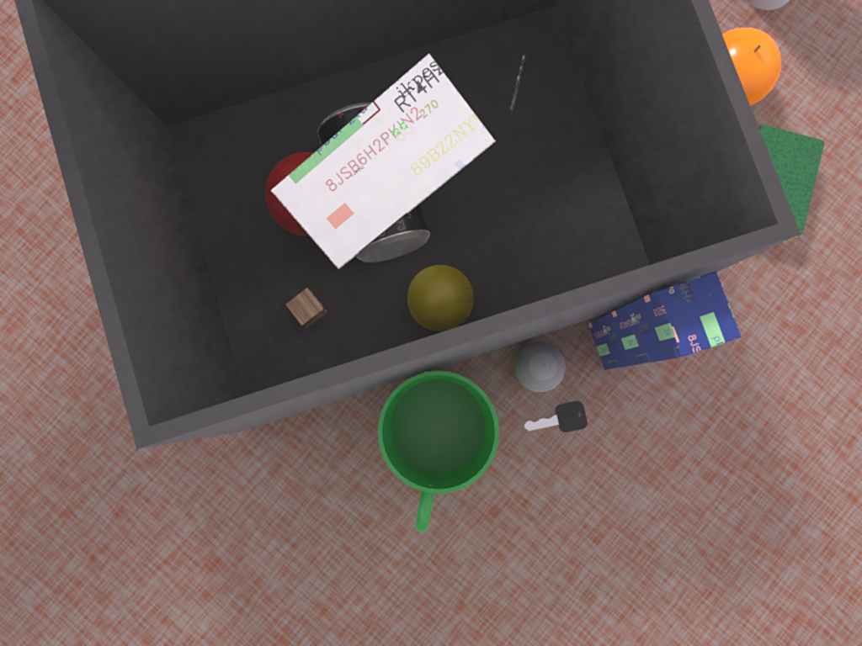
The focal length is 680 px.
[INFO] the box seen at (384,162) camera depth: 438 mm
[INFO] depth to the ball seen at (540,367): 566 mm
[INFO] the mug seen at (438,435) → the box seen at (384,162) length: 260 mm
[INFO] line length the point at (529,373) to the ball seen at (540,367): 10 mm
[INFO] 3D distance between the point at (449,205) and the point at (146,117): 269 mm
[INFO] distance camera to the mug seen at (438,435): 598 mm
